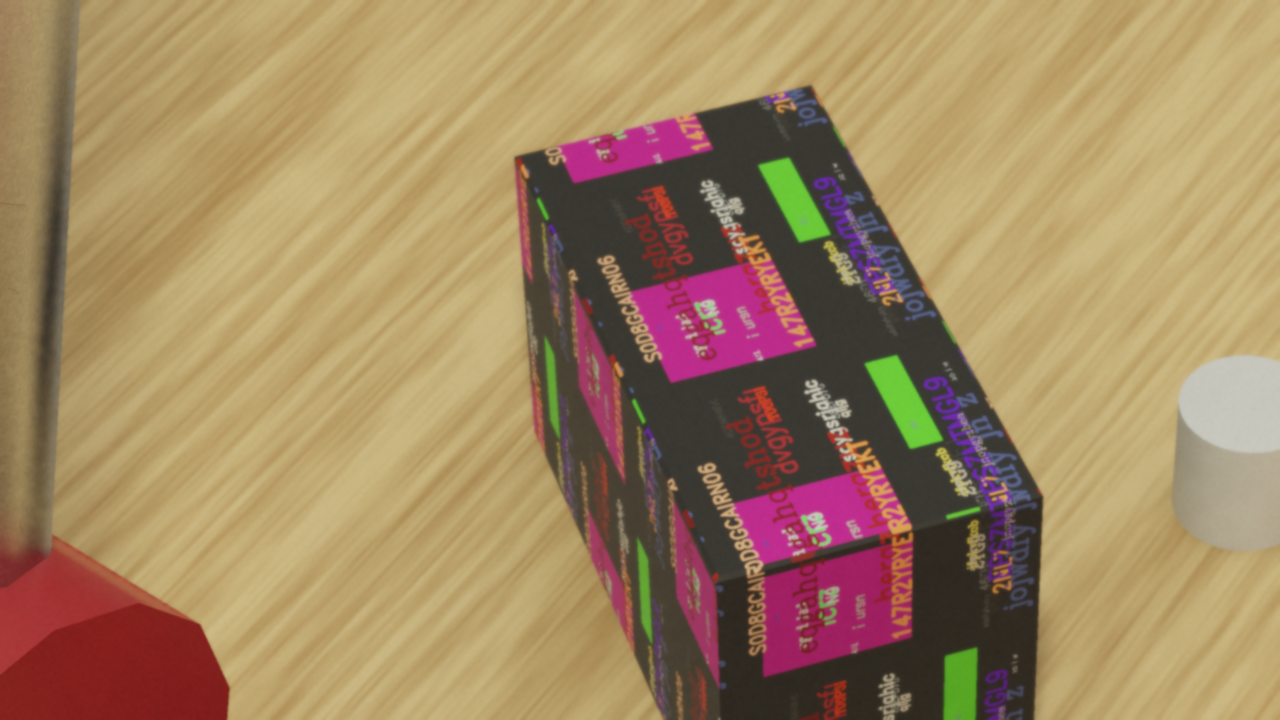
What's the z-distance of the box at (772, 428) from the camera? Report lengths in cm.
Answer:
77.8
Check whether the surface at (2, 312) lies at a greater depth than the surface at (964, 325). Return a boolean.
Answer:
False
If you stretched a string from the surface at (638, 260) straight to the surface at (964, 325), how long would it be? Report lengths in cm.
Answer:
12.0
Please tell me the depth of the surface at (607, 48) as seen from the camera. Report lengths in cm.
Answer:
98.1
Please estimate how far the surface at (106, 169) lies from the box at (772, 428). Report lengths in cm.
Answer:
23.5
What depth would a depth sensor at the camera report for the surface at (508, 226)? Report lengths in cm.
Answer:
93.7
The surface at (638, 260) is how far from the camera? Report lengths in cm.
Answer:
81.3
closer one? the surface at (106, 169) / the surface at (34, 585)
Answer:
surface at (34, 585)
